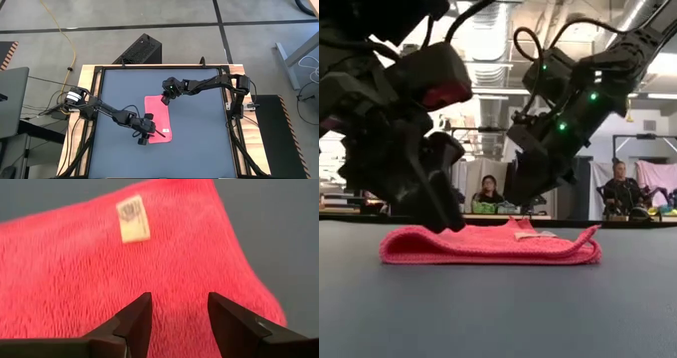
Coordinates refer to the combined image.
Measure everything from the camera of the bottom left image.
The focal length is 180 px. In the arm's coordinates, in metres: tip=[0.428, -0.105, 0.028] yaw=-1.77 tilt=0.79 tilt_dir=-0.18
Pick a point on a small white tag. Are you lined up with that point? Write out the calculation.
Small white tag: at (133, 219)
Going straight down, the gripper lands at: (178, 307)
Gap right in the image ≈ -0.033 m
Gap up in the image ≈ 0.069 m
Image right, in the arm's axes = (cos(yaw), sin(yaw)) = (cos(-1.77), sin(-1.77)) = (-0.198, -0.980)
Image up, in the arm's axes = (-sin(yaw), cos(yaw)) = (0.980, -0.198)
Move = gap right * image right + gap up * image up = -0.033 * (-0.198, -0.980) + 0.069 * (0.980, -0.198) = (0.074, 0.019) m
New position = tip + move = (0.428, -0.105) + (0.074, 0.019) = (0.502, -0.086) m
Distance to move = sqrt(0.074^2 + 0.019^2) = 0.076 m
Lined up (within 0.02 m)? 0.076 >= 0.02, so no
